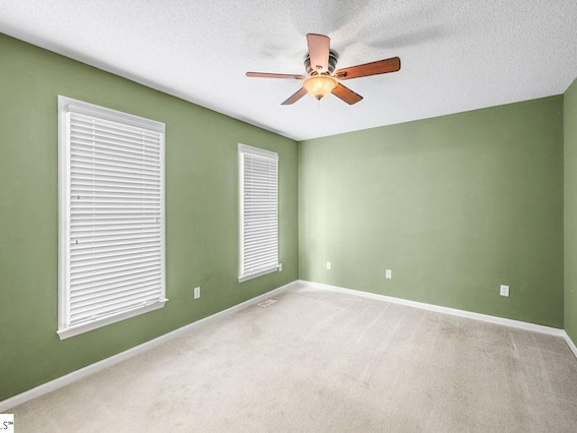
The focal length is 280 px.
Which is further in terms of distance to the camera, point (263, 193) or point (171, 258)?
point (263, 193)

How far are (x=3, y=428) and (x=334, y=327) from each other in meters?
2.86

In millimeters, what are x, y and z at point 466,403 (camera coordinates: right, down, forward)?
(1289, 1352, 2069)

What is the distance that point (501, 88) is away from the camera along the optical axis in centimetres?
296

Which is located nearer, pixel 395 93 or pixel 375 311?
pixel 395 93

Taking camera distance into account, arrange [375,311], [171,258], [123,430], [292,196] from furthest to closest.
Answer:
[292,196] → [375,311] → [171,258] → [123,430]

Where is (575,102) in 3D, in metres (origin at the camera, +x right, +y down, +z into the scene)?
(2.75, -1.10, 2.78)

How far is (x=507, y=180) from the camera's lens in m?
3.43

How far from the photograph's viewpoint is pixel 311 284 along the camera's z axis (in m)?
5.03

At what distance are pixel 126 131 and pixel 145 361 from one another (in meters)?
2.16

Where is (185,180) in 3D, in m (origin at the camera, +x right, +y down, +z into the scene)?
(-1.18, -0.41, 3.16)

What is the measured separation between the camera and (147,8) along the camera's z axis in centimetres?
170

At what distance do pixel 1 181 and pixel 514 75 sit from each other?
4313 millimetres

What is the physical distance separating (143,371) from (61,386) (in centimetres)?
59

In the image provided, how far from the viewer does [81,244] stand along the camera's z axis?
227 cm

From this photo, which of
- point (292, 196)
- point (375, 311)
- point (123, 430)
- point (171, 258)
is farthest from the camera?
point (292, 196)

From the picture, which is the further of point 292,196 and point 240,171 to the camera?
point 292,196

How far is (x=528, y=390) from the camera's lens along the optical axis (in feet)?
7.25

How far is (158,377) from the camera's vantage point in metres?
2.32

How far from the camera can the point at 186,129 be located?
3.18m

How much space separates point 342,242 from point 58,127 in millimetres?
3885

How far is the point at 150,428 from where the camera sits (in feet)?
5.79

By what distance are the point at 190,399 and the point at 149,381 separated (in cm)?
46
